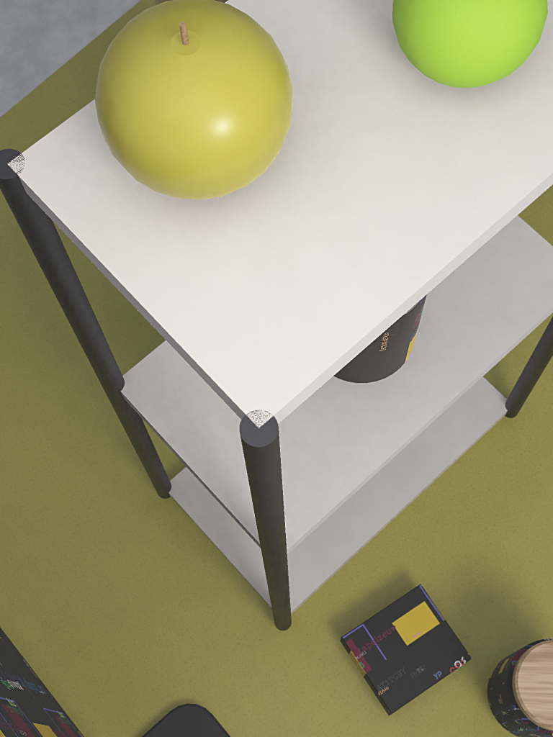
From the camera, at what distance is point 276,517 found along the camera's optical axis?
53.1 cm

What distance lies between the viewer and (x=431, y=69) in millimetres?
442

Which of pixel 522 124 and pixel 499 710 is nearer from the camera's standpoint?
pixel 522 124

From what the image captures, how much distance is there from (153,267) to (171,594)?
57.5cm

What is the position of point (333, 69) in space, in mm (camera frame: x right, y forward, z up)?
(26, 474, 134)

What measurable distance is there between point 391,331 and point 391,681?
39.3cm

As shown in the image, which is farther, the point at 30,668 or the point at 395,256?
the point at 30,668

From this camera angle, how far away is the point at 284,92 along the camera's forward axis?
16.15 inches

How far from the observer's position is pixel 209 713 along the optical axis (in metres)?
0.913

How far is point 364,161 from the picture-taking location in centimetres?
45.7

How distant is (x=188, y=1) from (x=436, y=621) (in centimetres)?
64.7

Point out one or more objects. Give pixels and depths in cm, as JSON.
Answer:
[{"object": "box", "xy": [405, 649], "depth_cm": 90.8}]

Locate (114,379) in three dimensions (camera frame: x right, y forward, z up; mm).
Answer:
(-107, 696, -7)

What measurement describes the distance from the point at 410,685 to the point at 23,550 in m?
0.370

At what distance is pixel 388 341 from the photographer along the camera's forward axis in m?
0.648

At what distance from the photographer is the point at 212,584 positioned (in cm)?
96.1

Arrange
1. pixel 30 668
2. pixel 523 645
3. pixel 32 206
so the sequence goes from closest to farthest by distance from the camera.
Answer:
1. pixel 32 206
2. pixel 30 668
3. pixel 523 645

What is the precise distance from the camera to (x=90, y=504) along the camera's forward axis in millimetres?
991
